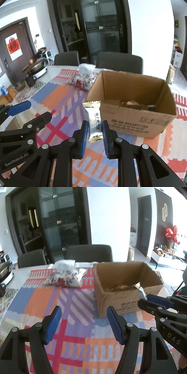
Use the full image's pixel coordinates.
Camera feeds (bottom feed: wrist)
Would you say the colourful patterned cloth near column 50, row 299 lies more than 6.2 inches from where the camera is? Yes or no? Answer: yes
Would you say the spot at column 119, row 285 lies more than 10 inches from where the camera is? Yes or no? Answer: yes
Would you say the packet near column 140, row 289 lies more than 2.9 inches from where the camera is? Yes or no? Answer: yes
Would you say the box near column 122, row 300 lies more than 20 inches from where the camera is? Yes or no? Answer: no
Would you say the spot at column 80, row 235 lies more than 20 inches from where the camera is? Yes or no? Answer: yes
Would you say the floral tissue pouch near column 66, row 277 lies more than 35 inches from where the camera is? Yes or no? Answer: no
